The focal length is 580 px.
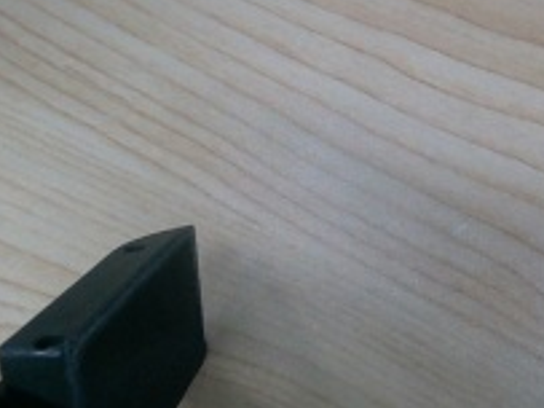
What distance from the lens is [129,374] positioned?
0.073 metres

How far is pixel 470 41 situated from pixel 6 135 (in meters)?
0.103

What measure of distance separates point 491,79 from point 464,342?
0.197 ft

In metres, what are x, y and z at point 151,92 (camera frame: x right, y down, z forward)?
(-0.026, -0.024, 0.136)

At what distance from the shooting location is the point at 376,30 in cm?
13.5

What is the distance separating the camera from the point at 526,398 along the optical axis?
0.091 meters

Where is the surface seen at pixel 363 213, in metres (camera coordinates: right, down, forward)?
(0.018, 0.002, 0.113)

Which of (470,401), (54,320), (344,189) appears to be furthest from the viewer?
(344,189)

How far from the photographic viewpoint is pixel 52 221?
0.404 feet

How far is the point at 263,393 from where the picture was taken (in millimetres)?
99

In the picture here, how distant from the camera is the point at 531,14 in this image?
13.1 centimetres

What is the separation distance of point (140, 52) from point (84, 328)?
90 millimetres

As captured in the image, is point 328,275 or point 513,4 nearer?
point 328,275

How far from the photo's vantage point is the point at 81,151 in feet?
0.429

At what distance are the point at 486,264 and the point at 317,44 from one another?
0.065 meters

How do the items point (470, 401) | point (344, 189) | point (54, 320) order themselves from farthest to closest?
point (344, 189)
point (470, 401)
point (54, 320)

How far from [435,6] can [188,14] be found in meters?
0.059

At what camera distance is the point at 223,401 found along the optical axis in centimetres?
10.0

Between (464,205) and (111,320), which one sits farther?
(464,205)

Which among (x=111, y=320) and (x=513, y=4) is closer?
(x=111, y=320)

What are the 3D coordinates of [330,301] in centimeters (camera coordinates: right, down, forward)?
(1.1, 1.8, 10.5)

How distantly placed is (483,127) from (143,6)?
0.086 meters

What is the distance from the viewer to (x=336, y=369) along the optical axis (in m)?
0.099
